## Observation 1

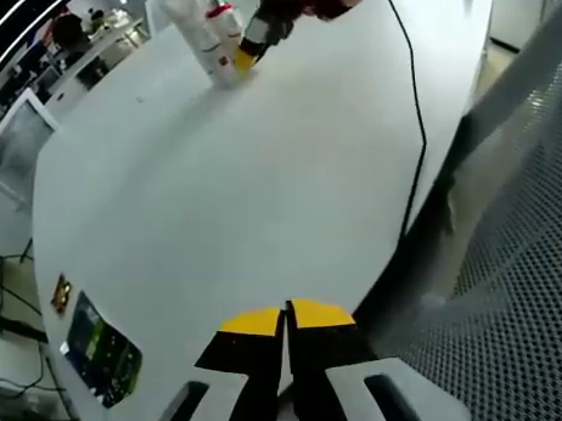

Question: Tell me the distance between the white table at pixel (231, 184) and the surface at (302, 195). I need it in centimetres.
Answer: 8.3 centimeters

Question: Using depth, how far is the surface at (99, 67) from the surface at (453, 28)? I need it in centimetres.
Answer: 427.4 centimeters

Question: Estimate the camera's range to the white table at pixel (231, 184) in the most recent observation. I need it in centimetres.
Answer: 28.2 centimeters

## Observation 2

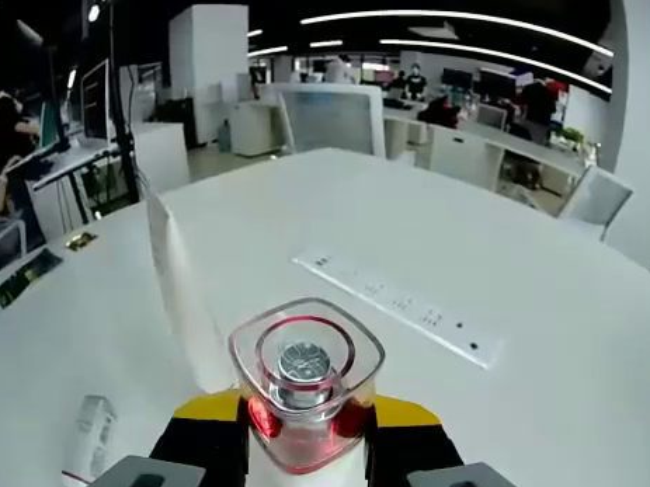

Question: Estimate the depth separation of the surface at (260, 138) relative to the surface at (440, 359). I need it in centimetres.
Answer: 345.6 centimeters

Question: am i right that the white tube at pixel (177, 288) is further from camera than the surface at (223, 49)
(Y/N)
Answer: N

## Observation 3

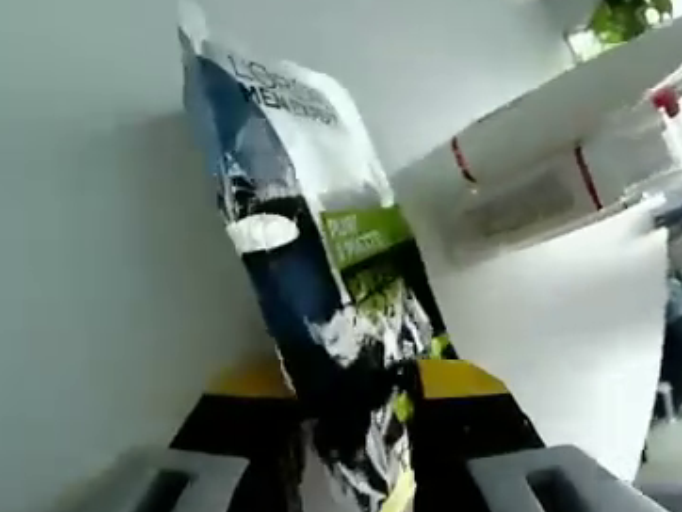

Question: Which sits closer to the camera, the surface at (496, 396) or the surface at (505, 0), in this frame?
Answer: the surface at (496, 396)

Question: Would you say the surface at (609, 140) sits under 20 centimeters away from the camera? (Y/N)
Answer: Y

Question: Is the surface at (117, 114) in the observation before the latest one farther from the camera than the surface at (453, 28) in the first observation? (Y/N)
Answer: Y

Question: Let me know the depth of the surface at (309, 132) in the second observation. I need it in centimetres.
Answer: 116.2 centimeters

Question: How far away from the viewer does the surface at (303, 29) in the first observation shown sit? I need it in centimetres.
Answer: 42.8 centimeters

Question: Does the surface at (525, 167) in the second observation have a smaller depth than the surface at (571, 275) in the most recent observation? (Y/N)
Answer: N

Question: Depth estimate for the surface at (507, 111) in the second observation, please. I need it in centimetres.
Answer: 338.3 centimeters

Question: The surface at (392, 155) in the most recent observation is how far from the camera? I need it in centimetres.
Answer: 18.6 centimeters

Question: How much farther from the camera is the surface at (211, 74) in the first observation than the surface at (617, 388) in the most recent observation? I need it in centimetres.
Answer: 6.8 centimeters

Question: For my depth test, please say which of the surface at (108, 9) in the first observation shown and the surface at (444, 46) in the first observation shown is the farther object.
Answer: the surface at (108, 9) in the first observation shown

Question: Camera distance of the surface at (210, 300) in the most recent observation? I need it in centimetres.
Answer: 11.9 centimeters

